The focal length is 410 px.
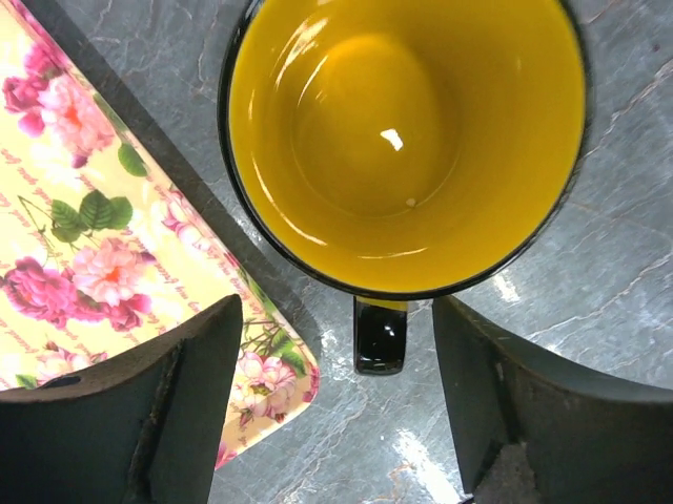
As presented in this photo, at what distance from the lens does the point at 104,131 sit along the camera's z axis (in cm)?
17.2

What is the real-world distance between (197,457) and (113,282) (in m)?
0.115

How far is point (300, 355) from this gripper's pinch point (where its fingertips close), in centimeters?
6.2

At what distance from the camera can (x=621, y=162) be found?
183 millimetres

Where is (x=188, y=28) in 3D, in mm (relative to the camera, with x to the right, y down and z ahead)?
(-63, -92, 166)

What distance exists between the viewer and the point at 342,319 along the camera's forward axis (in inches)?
7.86

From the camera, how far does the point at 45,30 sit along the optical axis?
0.151 metres

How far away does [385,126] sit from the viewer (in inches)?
6.38

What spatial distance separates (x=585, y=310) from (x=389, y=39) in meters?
0.156

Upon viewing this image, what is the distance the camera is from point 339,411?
0.212 m

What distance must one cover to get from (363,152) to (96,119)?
11.3 centimetres

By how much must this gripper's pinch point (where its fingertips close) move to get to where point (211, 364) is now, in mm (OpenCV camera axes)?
(-35, 12, -35)

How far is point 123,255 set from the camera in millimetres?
185

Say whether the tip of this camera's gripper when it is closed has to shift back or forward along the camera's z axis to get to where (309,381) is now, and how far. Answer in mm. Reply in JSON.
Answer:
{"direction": "forward", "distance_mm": 44}

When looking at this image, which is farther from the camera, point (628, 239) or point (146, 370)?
point (628, 239)

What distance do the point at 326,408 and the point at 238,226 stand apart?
0.104 metres

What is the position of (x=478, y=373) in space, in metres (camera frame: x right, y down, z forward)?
(0.034, 0.029, 0.101)

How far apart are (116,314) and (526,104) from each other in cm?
18.9

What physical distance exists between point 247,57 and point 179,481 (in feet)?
0.323

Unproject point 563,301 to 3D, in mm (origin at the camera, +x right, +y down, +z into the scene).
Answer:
(108, 23, 200)

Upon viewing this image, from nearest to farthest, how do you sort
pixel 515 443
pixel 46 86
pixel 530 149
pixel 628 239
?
pixel 515 443
pixel 530 149
pixel 46 86
pixel 628 239

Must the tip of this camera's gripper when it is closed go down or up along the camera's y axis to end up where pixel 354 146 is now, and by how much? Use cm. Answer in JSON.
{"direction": "up", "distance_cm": 6.2}

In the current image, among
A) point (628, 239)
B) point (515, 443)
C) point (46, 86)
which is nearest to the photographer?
point (515, 443)

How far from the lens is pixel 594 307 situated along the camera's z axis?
20.0cm

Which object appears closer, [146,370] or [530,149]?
[146,370]

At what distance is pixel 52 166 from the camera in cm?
17.4
